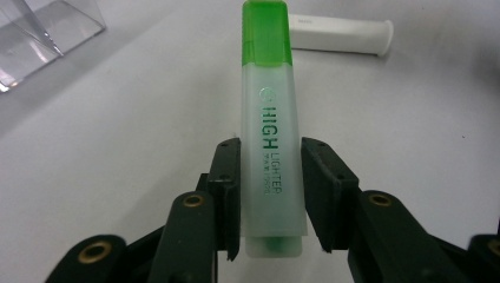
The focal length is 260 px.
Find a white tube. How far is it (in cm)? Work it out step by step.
Position in the image: (342, 35)
Endpoints: (339, 51), (341, 19)
Apparent span = sqrt((341 - 339)^2 + (51 - 19)^2) = 32 px
True span: about 2.4 cm
Distance = focal length * true span / apparent span = 260 * 2.4 / 32 = 19.5 cm
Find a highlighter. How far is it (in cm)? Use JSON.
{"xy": [270, 146], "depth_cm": 8.6}
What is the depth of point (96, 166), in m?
0.149
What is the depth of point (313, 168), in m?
0.083
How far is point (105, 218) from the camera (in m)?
0.136
